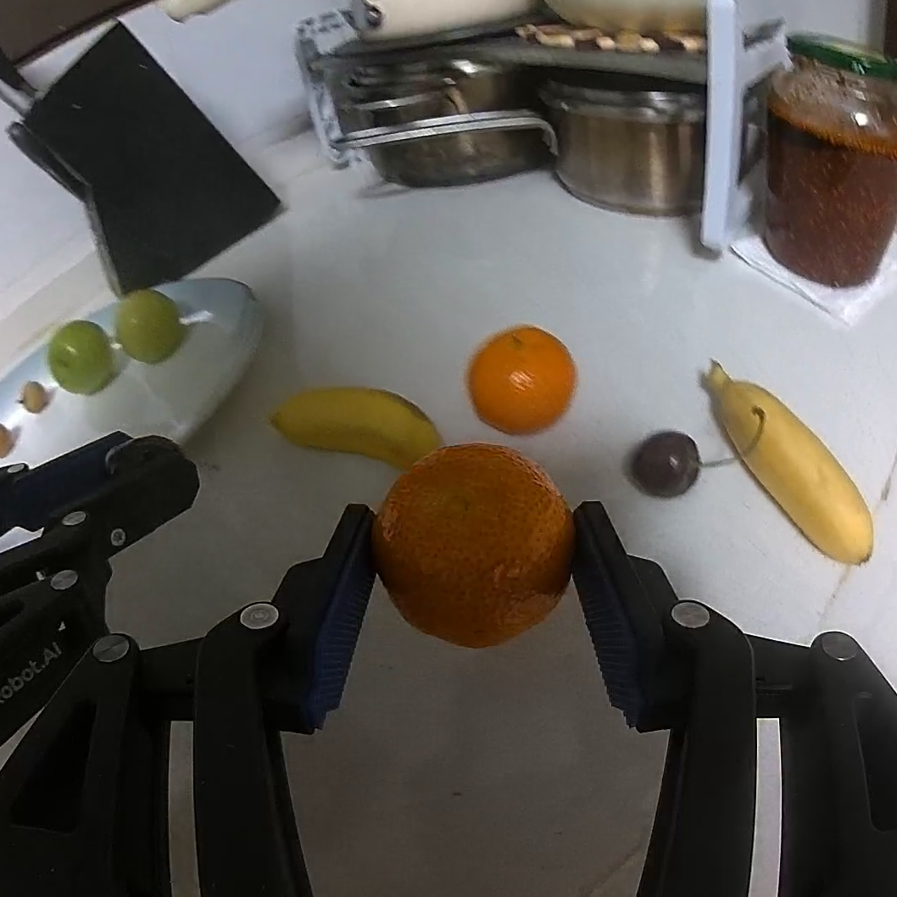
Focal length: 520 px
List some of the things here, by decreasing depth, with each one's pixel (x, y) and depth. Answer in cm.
1. stainless steel pot: [451, 122], 36.3 cm
2. black knife block: [164, 193], 35.4 cm
3. stainless steel pot: [628, 145], 31.8 cm
4. green grape: [149, 326], 29.1 cm
5. small brown longan: [34, 397], 28.9 cm
6. green grape: [80, 355], 27.5 cm
7. yellow banana: [382, 425], 21.5 cm
8. yellow banana: [790, 462], 16.8 cm

